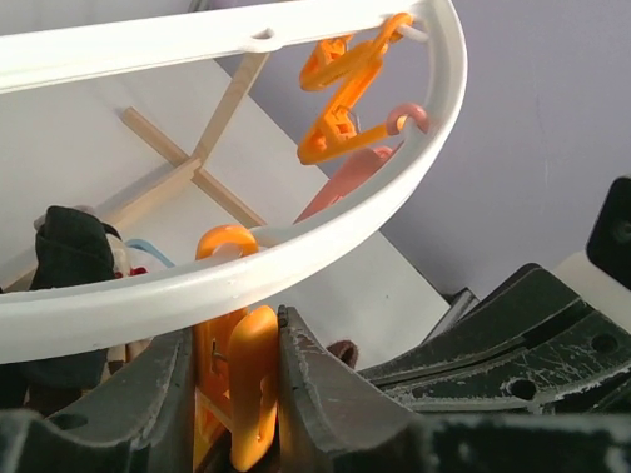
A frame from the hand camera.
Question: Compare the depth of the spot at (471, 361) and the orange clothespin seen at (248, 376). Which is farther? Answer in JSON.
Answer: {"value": "spot at (471, 361)"}

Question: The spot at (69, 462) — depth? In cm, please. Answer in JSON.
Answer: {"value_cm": 4}

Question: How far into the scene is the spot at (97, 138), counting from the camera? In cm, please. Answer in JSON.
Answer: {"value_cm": 74}

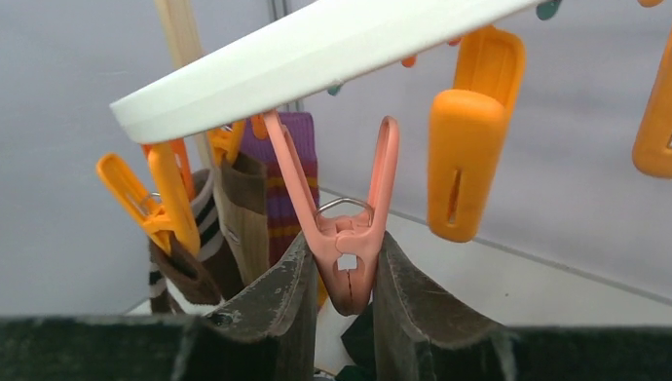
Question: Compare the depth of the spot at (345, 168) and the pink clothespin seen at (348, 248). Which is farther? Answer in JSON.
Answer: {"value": "spot at (345, 168)"}

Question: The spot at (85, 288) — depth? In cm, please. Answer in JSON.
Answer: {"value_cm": 66}

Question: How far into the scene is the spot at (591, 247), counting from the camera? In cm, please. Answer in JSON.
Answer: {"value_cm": 64}

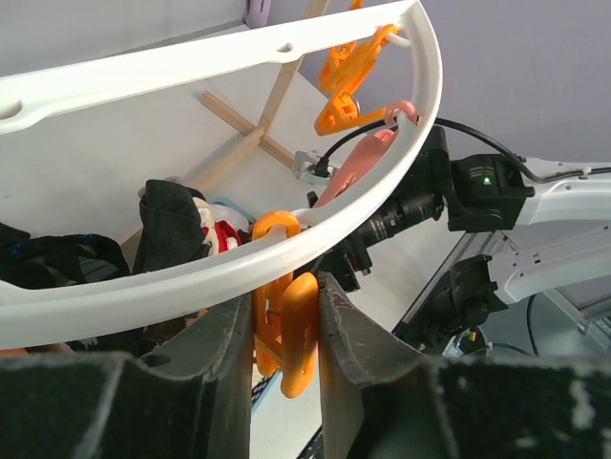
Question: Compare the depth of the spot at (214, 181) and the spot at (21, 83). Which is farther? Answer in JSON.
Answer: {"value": "spot at (214, 181)"}

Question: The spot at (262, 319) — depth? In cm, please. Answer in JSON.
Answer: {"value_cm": 12}

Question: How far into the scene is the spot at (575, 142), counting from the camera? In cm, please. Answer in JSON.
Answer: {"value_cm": 74}

